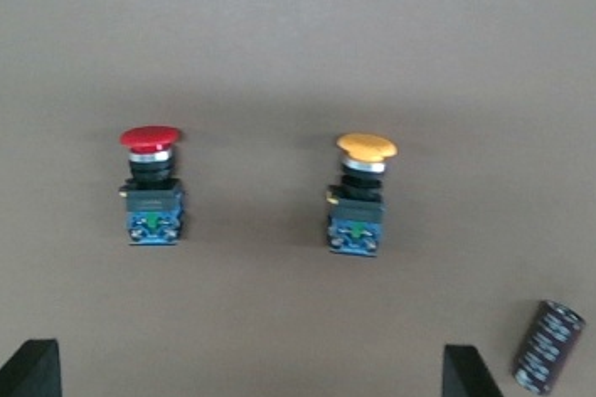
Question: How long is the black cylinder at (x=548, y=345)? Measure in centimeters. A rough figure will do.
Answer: Roughly 7 cm.

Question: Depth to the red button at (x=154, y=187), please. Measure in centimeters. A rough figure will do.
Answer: It's about 44 cm away.

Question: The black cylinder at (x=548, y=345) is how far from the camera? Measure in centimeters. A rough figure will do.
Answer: Estimated at 46 cm.

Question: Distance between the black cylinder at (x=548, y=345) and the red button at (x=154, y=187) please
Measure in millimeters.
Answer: About 297 mm.

